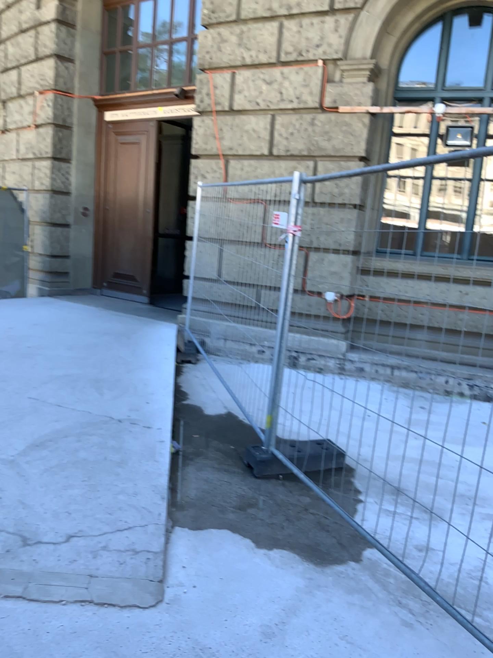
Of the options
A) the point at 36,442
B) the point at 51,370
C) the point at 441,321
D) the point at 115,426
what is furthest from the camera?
the point at 51,370

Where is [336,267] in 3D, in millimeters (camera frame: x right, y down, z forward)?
(488, -328, 3023)

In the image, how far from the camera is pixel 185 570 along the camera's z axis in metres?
2.54

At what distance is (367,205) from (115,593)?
7.00 ft

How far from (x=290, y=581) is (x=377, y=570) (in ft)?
1.54

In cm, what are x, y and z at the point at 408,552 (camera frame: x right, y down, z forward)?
(84, 118, 288)

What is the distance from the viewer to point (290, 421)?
461 centimetres

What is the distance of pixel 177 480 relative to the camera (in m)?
3.46

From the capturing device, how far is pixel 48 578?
2.36 meters

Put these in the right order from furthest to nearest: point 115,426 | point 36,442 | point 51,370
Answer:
point 51,370
point 115,426
point 36,442

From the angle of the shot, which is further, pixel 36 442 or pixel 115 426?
pixel 115 426

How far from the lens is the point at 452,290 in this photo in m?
2.29

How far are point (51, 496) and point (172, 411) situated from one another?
1628 mm

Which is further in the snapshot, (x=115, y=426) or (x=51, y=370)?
(x=51, y=370)

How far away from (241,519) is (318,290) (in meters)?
1.36

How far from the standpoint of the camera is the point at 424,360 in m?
2.43

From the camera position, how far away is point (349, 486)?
11.7 ft

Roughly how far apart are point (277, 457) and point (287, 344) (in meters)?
0.84

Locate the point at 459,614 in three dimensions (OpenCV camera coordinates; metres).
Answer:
(0.82, 1.11, 2.13)

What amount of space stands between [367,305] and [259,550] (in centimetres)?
135

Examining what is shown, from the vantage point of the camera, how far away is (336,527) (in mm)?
3078

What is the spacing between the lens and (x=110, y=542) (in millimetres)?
2633
